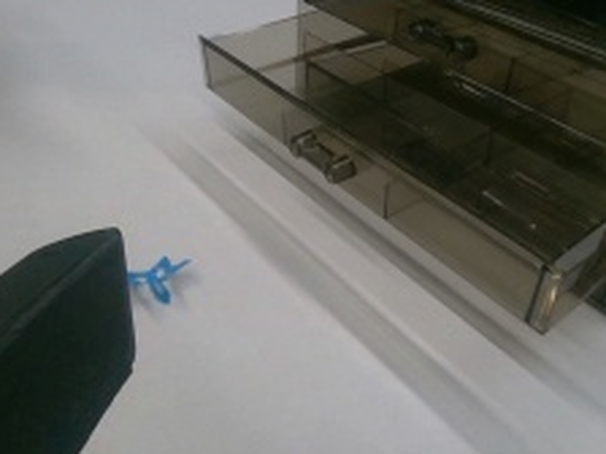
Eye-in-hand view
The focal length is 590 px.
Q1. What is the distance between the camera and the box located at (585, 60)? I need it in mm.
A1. 210 mm

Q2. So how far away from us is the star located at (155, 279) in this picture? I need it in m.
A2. 0.256 m

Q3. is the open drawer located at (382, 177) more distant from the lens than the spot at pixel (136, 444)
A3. yes

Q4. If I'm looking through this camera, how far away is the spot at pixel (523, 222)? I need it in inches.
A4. 9.8 in

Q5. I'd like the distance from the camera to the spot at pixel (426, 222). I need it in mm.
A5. 222 mm

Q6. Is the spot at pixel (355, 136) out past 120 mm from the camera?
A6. yes

